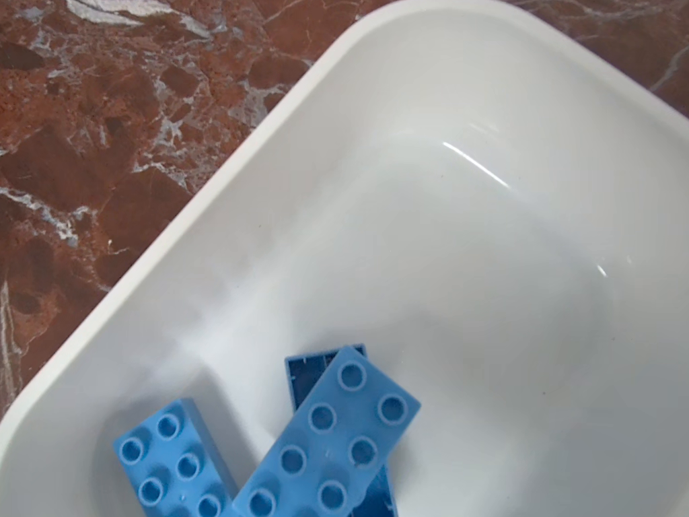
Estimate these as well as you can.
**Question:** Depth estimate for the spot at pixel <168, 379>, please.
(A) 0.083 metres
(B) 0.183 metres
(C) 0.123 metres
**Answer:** B

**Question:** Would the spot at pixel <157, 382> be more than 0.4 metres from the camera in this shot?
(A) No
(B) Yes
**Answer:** A

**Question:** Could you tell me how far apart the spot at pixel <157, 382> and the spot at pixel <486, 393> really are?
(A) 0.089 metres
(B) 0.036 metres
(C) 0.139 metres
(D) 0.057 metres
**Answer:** C

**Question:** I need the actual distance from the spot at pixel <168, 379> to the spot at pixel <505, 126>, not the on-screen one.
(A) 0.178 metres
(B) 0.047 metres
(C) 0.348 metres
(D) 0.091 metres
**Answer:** A

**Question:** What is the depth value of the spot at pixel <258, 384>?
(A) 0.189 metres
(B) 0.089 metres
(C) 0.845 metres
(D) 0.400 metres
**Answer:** A

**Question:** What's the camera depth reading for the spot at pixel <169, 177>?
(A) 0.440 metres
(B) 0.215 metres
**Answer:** B

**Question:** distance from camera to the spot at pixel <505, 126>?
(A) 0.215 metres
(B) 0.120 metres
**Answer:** A

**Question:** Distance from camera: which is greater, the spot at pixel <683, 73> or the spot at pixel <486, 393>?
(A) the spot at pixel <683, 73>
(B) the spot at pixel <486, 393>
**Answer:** A

